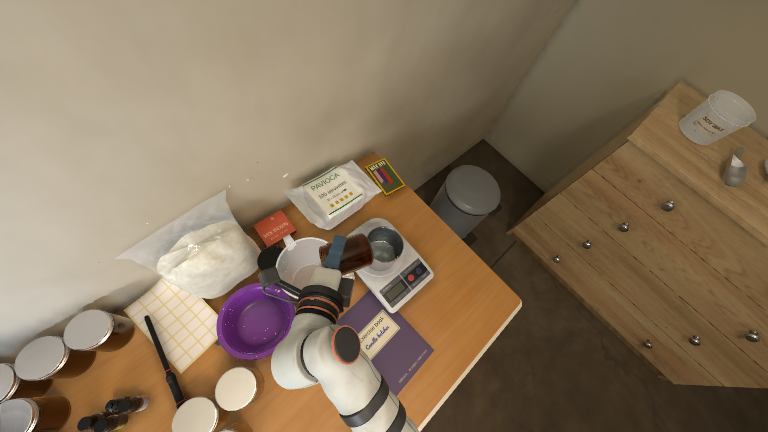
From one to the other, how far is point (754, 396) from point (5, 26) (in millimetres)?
2687

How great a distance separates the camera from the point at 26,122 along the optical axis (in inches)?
12.34

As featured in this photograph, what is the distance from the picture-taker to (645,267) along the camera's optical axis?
3.882 ft

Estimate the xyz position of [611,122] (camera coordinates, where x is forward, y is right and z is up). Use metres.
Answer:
(1.389, 1.028, 0.422)

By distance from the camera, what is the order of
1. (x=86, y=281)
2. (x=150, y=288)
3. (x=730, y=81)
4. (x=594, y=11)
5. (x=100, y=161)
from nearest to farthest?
(x=100, y=161)
(x=86, y=281)
(x=150, y=288)
(x=730, y=81)
(x=594, y=11)

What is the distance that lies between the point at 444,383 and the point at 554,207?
98.0cm

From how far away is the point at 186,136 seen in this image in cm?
45.5

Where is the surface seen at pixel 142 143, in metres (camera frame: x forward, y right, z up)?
(0.416, -0.327, 0.098)

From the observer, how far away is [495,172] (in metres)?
1.871

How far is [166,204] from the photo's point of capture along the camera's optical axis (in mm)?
526

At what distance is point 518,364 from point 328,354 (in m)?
1.342

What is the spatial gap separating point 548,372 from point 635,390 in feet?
1.415

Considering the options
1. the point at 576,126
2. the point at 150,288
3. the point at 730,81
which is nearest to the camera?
the point at 150,288

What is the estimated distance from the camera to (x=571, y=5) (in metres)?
1.237

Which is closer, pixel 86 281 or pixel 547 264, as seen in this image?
pixel 86 281

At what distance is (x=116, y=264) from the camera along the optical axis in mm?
548

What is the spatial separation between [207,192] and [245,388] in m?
0.362

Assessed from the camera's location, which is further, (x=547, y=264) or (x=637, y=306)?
(x=547, y=264)

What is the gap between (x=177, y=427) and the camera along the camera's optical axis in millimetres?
510

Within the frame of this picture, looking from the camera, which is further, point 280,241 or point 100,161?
point 280,241

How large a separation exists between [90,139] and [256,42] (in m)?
0.235

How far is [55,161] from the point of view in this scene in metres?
0.358

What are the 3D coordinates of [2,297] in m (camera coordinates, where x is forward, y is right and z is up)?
(0.440, -0.547, -0.117)
